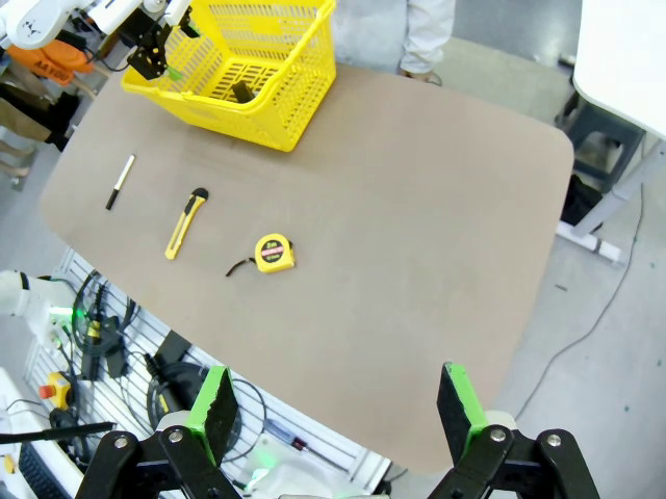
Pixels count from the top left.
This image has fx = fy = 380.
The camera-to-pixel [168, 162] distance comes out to 0.727m.
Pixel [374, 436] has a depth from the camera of 0.503m.
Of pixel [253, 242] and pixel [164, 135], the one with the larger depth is pixel [164, 135].
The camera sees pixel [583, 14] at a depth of 0.604m.
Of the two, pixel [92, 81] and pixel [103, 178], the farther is pixel [92, 81].
